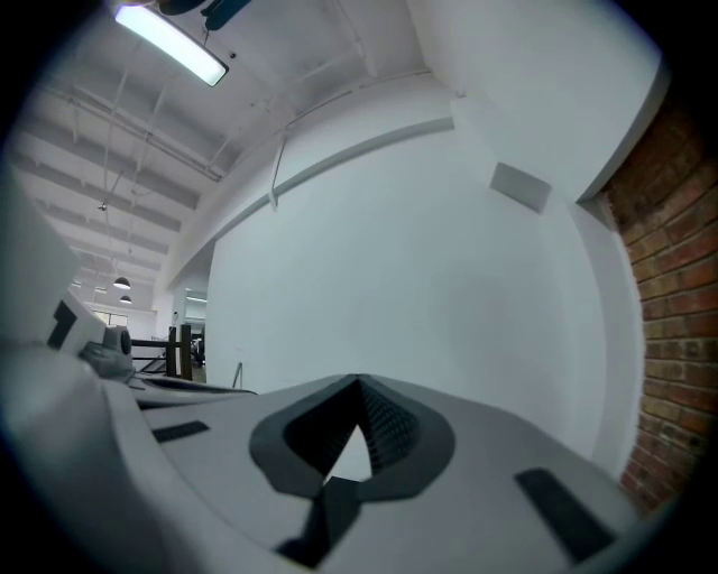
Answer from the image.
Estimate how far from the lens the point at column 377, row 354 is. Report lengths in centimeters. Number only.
60.3
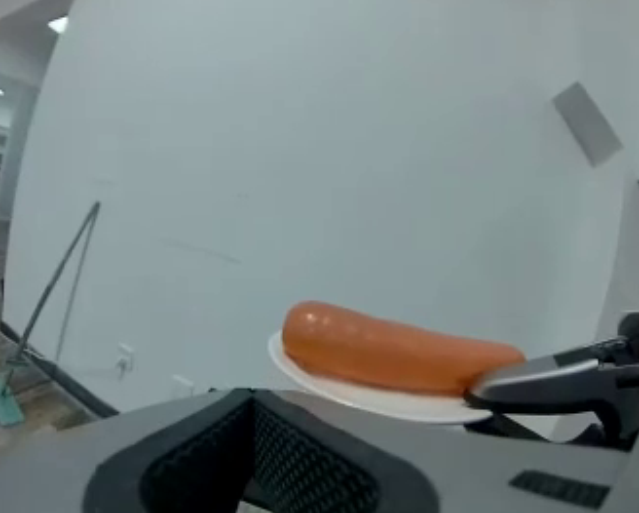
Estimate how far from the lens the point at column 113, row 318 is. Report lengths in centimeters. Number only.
94.2
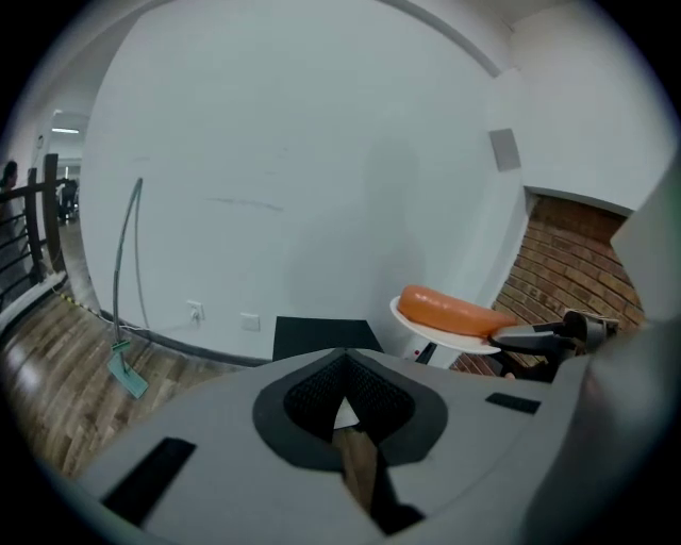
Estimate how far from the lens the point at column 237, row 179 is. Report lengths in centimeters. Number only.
44.4
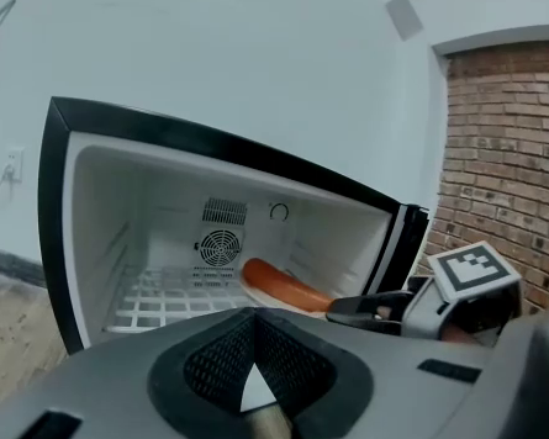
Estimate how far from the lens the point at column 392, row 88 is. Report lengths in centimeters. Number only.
70.2
